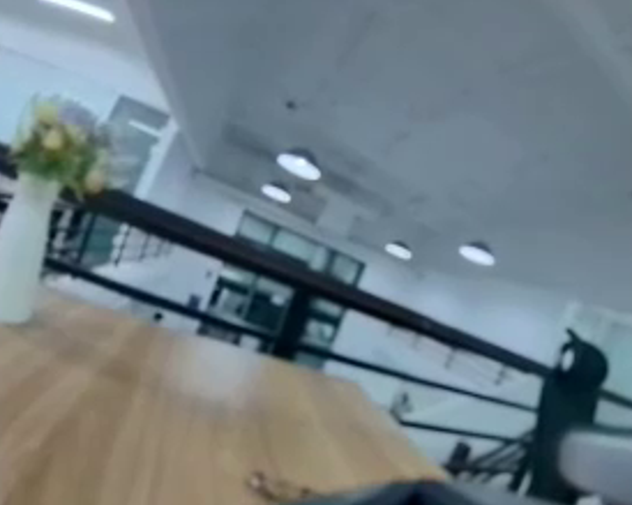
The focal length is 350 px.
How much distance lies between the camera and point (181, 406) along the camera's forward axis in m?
0.48

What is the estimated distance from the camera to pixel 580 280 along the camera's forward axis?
15.330 ft

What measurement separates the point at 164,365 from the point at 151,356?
39 millimetres

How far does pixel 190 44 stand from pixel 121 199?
2.89m

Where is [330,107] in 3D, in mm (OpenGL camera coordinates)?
(141, 1902, -4535)

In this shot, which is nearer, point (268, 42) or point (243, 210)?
point (268, 42)

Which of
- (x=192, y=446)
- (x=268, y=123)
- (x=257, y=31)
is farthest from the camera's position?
(x=268, y=123)

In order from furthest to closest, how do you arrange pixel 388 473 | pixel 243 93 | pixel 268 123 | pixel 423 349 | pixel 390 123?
1. pixel 423 349
2. pixel 268 123
3. pixel 243 93
4. pixel 390 123
5. pixel 388 473

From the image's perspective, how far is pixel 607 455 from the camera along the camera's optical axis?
0.275 feet

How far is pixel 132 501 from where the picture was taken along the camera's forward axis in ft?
0.88

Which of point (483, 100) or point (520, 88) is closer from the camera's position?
point (520, 88)

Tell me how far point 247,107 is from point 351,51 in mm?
2134

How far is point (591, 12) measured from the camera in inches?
74.67

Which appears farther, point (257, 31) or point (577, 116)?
point (257, 31)

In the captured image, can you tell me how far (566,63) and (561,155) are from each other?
4.224ft

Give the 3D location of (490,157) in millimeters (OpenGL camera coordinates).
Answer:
(2135, 1273, -4026)

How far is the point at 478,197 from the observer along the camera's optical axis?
4893mm

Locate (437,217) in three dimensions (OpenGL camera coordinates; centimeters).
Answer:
(214.7, 66.9, -604.6)

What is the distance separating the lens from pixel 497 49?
2702mm

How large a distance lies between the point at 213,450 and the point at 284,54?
4321 mm

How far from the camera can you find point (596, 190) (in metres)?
3.45

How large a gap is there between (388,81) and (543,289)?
175.11 inches

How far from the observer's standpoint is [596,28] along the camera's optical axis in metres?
1.98
